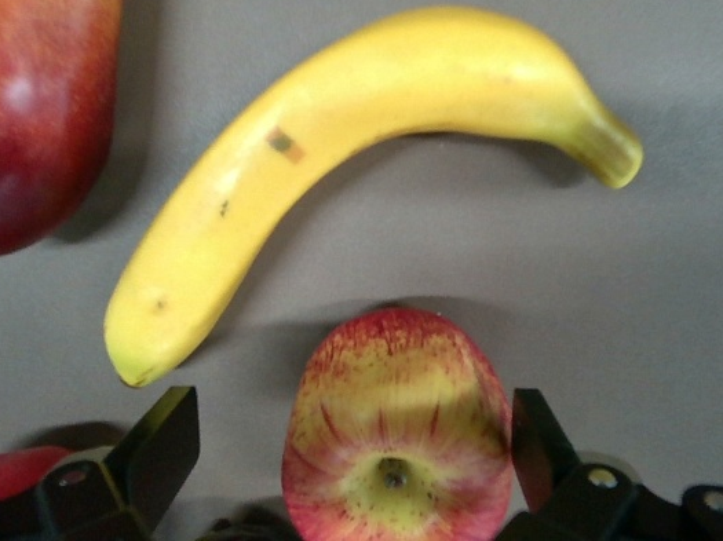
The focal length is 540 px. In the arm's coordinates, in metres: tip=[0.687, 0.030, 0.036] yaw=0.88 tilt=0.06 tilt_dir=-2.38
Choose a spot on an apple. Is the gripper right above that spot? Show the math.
Apple: at (398, 450)
Going straight down, the gripper lands at: (355, 418)
Gap right in the image ≈ 0.014 m
Gap up in the image ≈ 0.003 m
Image right, in the arm's axes = (cos(yaw), sin(yaw)) = (cos(0.88), sin(0.88)) = (0.637, 0.771)
Image up, in the arm's axes = (-sin(yaw), cos(yaw)) = (-0.771, 0.637)
Move = gap right × image right + gap up × image up = 0.014 × (0.637, 0.771) + 0.003 × (-0.771, 0.637) = (0.007, 0.013) m
Target = tip + move = (0.687, 0.030) + (0.007, 0.013) = (0.694, 0.043) m
Distance to move = √(0.007² + 0.013²) = 0.015 m
Lined up (within 0.02 m)? 0.015 < 0.02, so yes
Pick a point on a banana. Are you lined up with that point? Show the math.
Banana: at (431, 69)
Going straight down, the gripper lands at: (355, 418)
Gap right in the image ≈ 0.025 m
Gap up in the image ≈ 0.105 m
Image right, in the arm's axes = (cos(yaw), sin(yaw)) = (cos(0.88), sin(0.88)) = (0.637, 0.771)
Image up, in the arm's axes = (-sin(yaw), cos(yaw)) = (-0.771, 0.637)
Move = gap right × image right + gap up × image up = 0.025 × (0.637, 0.771) + 0.105 × (-0.771, 0.637) = (-0.065, 0.086) m
Target = tip + move = (0.687, 0.030) + (-0.065, 0.086) = (0.622, 0.116) m
Distance to move = √((-0.065)² + 0.086²) = 0.108 m
Lined up (within 0.02 m)? 0.108 ≥ 0.02, so no
